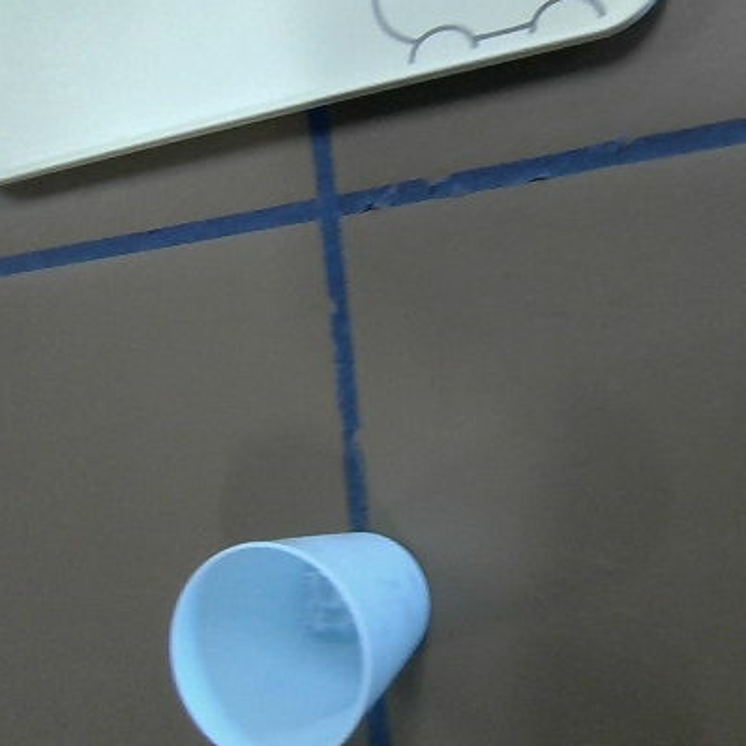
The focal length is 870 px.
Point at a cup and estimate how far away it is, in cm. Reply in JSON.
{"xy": [293, 632], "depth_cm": 35.6}
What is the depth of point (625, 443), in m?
0.343
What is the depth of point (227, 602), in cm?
32.4
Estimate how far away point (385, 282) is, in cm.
37.6
